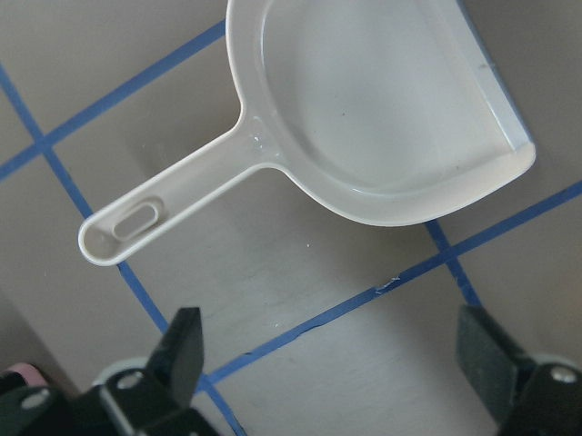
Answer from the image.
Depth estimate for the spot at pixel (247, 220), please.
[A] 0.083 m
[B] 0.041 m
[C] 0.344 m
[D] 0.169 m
C
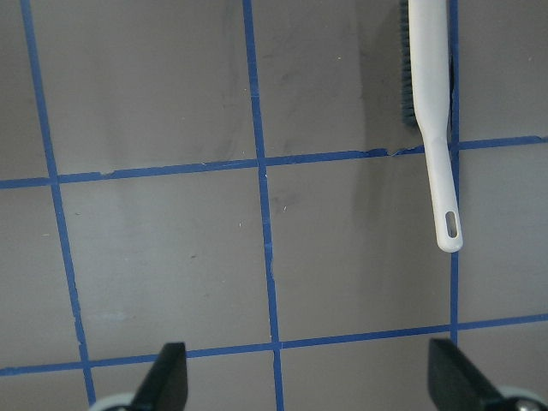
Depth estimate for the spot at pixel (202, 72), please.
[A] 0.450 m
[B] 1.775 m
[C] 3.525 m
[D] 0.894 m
A
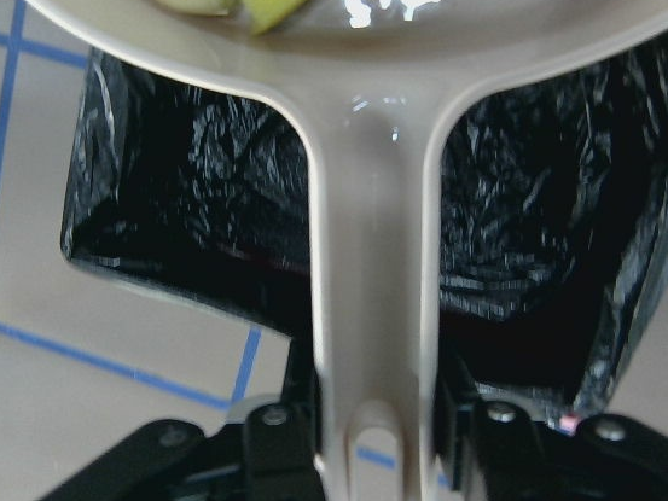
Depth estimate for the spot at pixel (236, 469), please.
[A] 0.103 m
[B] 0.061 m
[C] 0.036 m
A
